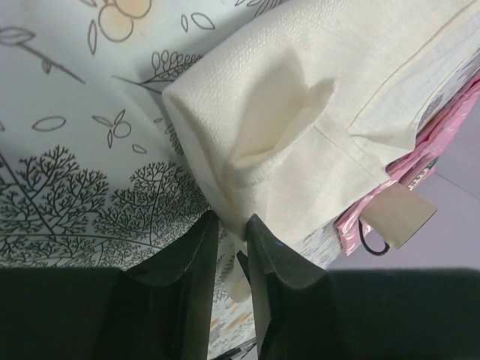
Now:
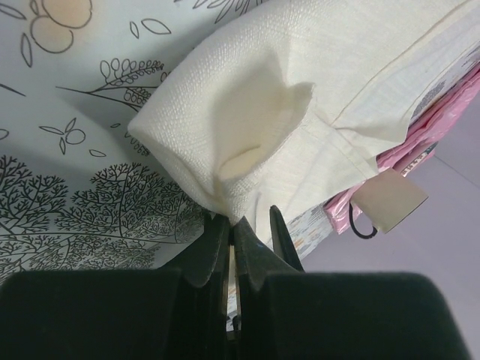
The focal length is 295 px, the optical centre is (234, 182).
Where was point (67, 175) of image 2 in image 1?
[110, 171]
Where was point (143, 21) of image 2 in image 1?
[193, 15]
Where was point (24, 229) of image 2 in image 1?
[64, 229]
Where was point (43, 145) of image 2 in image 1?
[93, 137]
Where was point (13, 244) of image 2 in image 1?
[51, 246]
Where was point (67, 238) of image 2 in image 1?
[101, 243]
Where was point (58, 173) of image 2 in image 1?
[102, 168]
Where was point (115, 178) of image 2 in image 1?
[151, 177]
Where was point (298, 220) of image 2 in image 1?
[311, 237]
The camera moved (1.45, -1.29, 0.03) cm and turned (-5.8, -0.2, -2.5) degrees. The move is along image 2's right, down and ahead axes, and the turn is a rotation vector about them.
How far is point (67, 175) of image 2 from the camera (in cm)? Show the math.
In image 1: (110, 171)
Lens distortion: small
With the camera's turn undone = (110, 171) rotated by (5.8, 0.2, 2.5) degrees = (111, 135)
Disparity in x = 111 - 67 = 44 px
Pixels from centre = 111 - 234 = -123 px
Depth = (focal length · move right - pixels from centre · move ahead) / disparity = (295 · 1.45 - (-123) · 0.03) / 44 = (427.75 - (-3.69)) / 44 = 431.44 / 44 = 9.8 cm
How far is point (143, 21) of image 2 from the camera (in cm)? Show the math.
In image 1: (193, 15)
Lens distortion: small
With the camera's turn undone = (193, 15) rotated by (5.8, 0.2, 2.5) degrees = (200, -29)
Disparity in x = 200 - 143 = 57 px
Pixels from centre = 200 - 234 = -34 px
Depth = (focal length · move right - pixels from centre · move ahead) / disparity = (295 · 1.45 - (-34) · 0.03) / 57 = (427.75 - (-1.02)) / 57 = 428.77 / 57 = 7.5 cm
